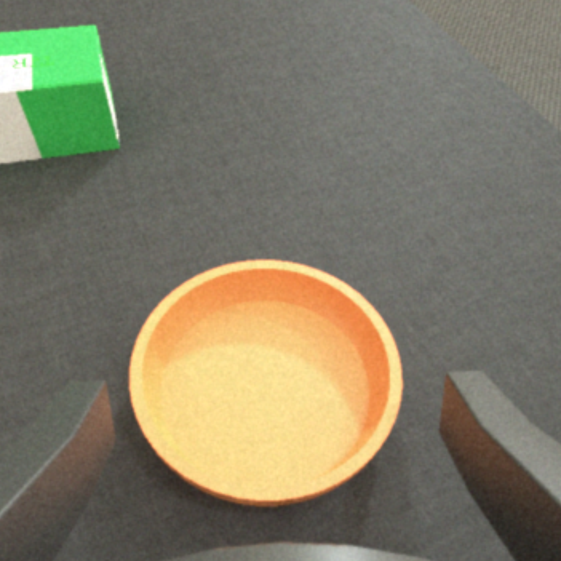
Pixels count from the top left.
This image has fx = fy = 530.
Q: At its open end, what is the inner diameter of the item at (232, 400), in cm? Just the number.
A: 7
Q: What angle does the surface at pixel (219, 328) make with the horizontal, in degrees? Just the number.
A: 0
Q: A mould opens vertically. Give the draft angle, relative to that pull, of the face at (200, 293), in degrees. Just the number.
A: 8
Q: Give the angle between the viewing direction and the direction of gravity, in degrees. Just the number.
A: 39
